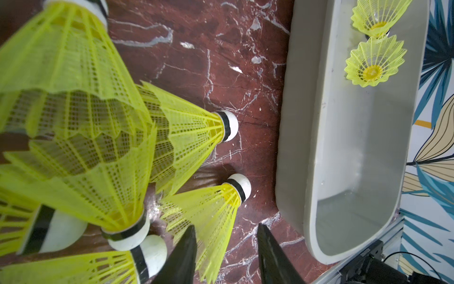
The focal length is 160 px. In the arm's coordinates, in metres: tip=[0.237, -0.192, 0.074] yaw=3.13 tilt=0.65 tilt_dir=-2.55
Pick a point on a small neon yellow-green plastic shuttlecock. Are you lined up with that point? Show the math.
Small neon yellow-green plastic shuttlecock: at (106, 267)
Going straight down, the gripper lands at: (205, 208)
Gap right in the image ~ -0.063 m
Gap up in the image ~ -0.023 m
Image right, in the arm's axes = (cos(yaw), sin(yaw)) = (cos(3.13), sin(3.13)) = (-1.000, 0.012)
Image up, in the arm's axes = (-sin(yaw), cos(yaw)) = (-0.012, -1.000)
Move = gap right * image right + gap up * image up = -0.063 * (-1.000, 0.012) + (-0.023) * (-0.012, -1.000) = (0.063, 0.022) m
Goal = tip + move = (0.237, -0.192) + (0.063, 0.022) = (0.300, -0.170) m
Distance to move = sqrt(0.063**2 + 0.022**2) = 0.067 m
Lined up (within 0.02 m)? 0.067 >= 0.02, so no
